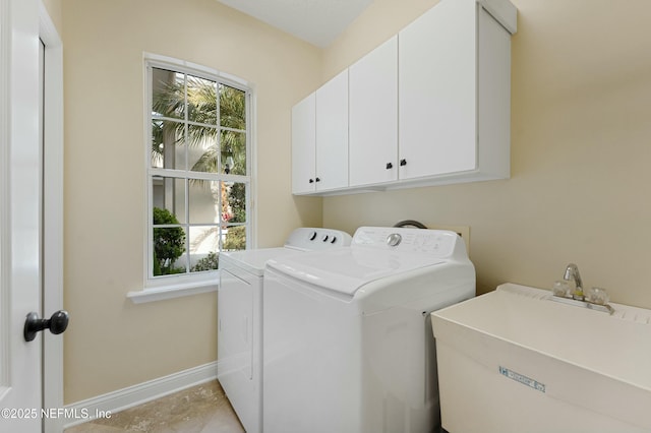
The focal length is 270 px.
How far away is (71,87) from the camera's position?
157cm

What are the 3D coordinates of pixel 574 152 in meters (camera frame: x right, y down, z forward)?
(1.05, -0.27, 1.15)

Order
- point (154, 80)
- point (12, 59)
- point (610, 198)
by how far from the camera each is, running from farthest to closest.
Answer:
point (154, 80), point (610, 198), point (12, 59)

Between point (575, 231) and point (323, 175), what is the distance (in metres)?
1.45

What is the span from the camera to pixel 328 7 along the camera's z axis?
82.6 inches

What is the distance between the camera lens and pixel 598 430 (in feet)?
2.13

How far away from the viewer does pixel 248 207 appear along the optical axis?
2.32m

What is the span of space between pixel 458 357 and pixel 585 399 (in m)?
0.32

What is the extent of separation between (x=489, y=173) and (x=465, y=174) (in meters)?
0.12

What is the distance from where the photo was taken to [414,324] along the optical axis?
1009 millimetres

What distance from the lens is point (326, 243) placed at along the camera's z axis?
6.75 feet

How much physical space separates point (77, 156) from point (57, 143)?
0.35 feet

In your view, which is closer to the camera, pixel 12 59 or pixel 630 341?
pixel 12 59

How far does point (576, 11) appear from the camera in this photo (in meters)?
1.15

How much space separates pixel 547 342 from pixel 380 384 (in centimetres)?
68

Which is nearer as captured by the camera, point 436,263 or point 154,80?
point 436,263

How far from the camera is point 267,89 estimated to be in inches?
91.5

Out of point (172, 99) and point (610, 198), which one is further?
point (172, 99)

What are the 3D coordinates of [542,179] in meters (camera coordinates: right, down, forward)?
(0.99, -0.17, 1.24)

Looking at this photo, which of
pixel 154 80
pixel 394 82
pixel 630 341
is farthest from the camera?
pixel 154 80

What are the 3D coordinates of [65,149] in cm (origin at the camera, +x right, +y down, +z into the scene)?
(-150, -38, 156)

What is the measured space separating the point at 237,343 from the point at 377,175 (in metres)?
1.30

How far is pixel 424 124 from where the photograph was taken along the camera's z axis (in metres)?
1.33
